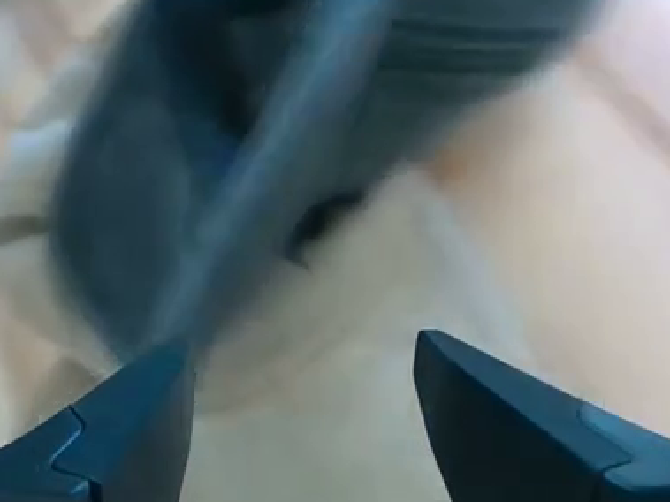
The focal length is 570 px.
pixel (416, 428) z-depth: 0.223 meters
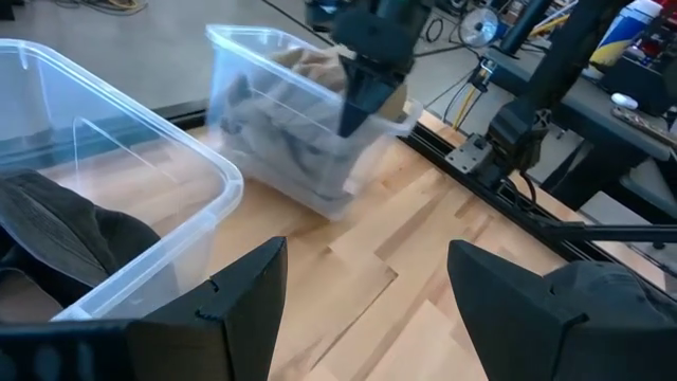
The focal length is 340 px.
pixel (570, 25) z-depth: 0.454 meters
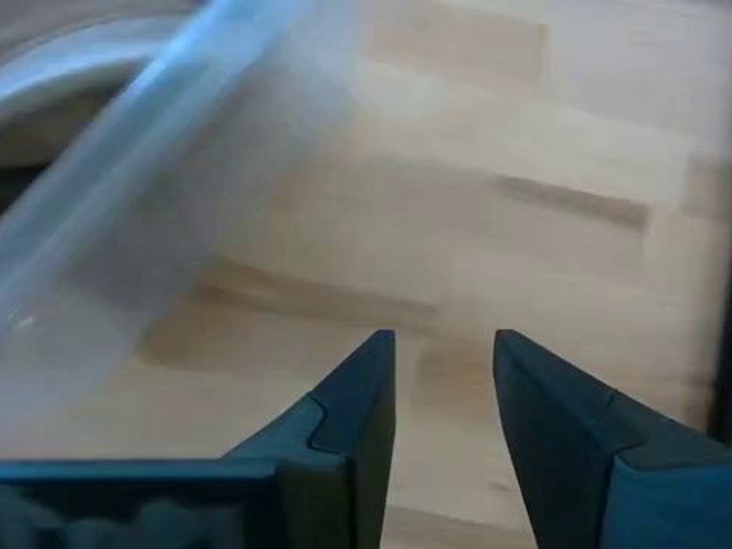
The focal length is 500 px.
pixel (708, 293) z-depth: 0.246 meters
